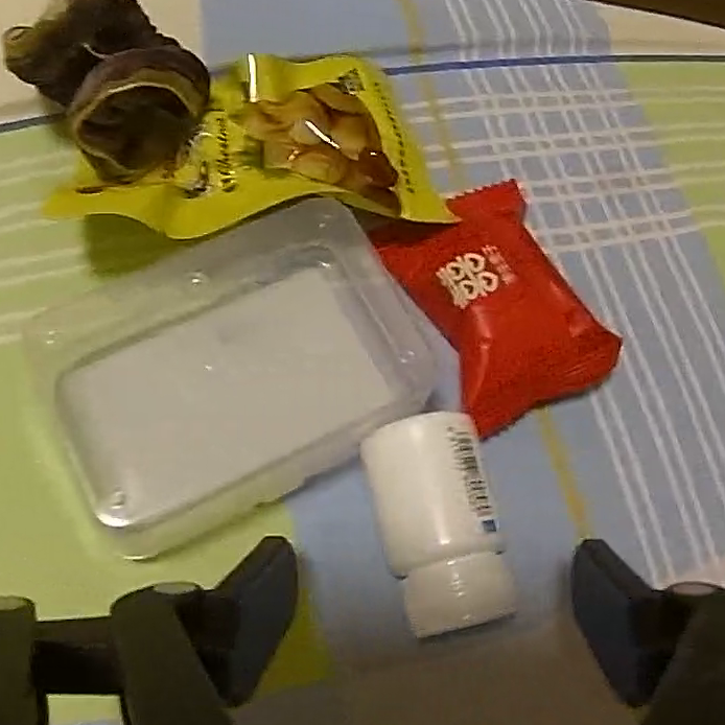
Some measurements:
Please report the distance between the lens and the red snack packet. [cm] Answer: 19.1 cm
would the small pill bottle be more than 6 cm across Answer: nope
How far does the camera sit from the small pill bottle? [cm] Answer: 16.5 cm
How long is the small pill bottle? [cm] Answer: 4.8 cm
how far is the red snack packet at x=496, y=309 from the small pill bottle at x=444, y=529 in real life
[cm] Answer: 5.7 cm
How far off is the yellow nut pouch from whoever took this picture? [cm] Answer: 20.3 cm
